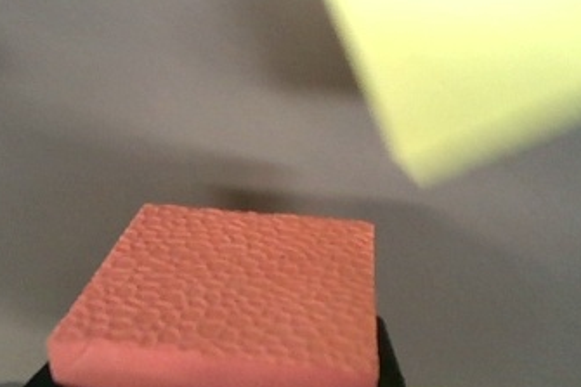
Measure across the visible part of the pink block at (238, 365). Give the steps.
Physical size ~ 5.9 cm
Edges: (51, 365), (377, 365)
Apparent size = 377 - 51 = 326 px
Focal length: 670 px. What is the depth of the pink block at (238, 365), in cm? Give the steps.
Depth = focal length * physical size / apparent size = 670 * 5.9 / 326 = 12.1 cm
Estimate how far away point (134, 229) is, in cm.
16.1
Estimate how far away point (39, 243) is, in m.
0.217
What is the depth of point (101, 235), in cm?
21.5
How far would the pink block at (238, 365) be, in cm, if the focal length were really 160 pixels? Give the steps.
Depth = focal length * physical size / apparent size = 160 * 5.9 / 326 = 2.9 cm
